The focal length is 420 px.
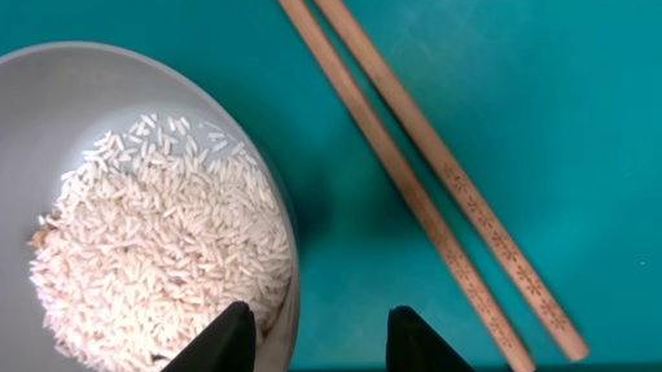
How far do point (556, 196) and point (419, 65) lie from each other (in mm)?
59

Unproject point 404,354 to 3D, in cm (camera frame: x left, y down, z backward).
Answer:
(-1.4, 3.2, -8.1)

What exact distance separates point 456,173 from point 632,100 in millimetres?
55

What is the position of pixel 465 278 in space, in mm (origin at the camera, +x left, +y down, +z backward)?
(-43, 29, -134)

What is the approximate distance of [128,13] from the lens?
148 millimetres

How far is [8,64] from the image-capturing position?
10.9 centimetres

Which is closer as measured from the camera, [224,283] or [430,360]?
[430,360]

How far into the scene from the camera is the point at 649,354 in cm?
13.0

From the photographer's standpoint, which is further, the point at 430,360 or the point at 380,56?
the point at 380,56

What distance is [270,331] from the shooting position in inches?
5.25

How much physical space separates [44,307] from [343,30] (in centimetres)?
14.0

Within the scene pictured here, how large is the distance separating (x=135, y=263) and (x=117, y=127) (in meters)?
0.05

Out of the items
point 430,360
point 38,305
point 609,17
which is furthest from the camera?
point 38,305

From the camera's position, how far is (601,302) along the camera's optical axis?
132mm

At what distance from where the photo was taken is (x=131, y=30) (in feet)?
0.49

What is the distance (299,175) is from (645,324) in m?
0.12

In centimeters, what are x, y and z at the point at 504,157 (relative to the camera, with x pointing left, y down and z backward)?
(-5.4, -0.9, -13.2)

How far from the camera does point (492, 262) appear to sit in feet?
0.44

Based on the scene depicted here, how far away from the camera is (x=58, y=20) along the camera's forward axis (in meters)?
0.15

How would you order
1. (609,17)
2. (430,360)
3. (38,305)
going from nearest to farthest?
(430,360)
(609,17)
(38,305)

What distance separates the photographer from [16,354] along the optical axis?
0.439 ft

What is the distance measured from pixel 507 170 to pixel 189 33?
0.381 feet
